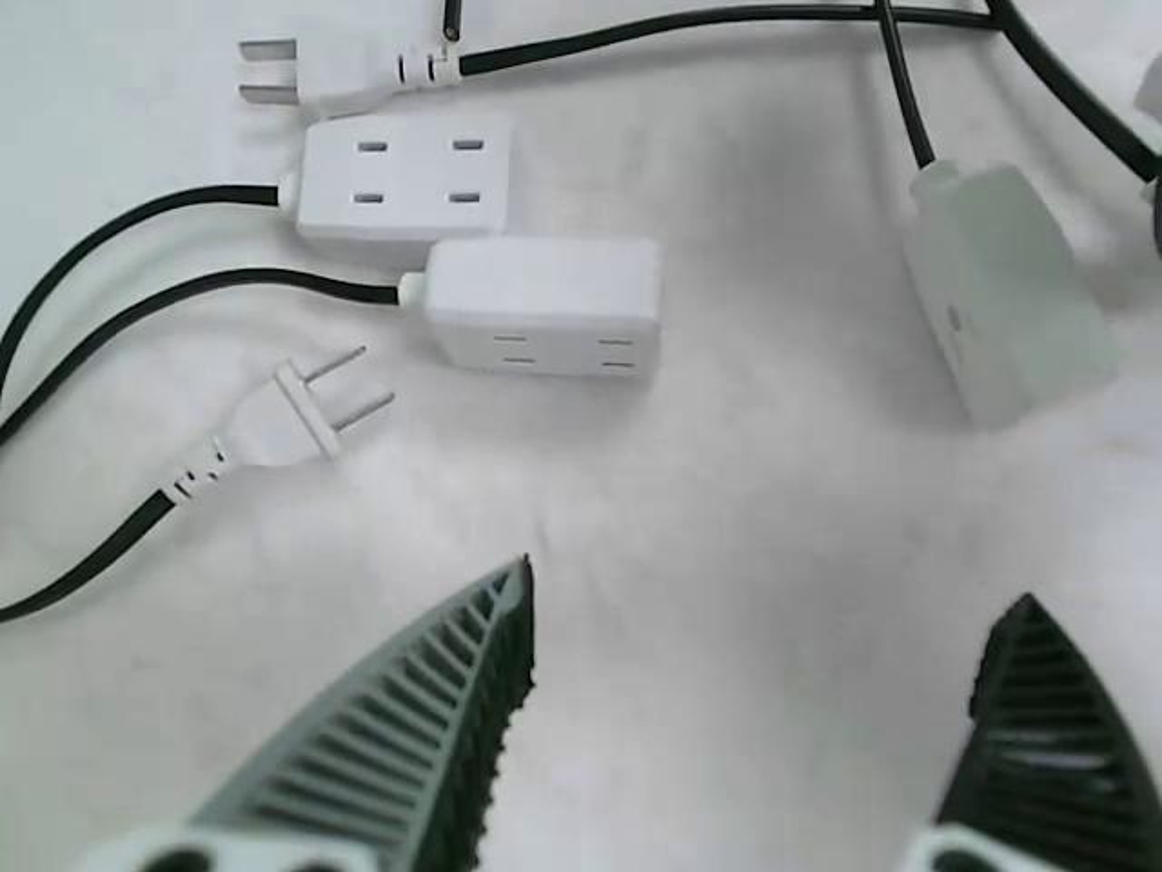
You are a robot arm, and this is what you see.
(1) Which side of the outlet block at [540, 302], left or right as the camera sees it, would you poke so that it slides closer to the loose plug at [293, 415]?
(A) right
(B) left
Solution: A
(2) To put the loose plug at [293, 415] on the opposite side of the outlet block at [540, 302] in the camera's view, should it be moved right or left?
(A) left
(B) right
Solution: B
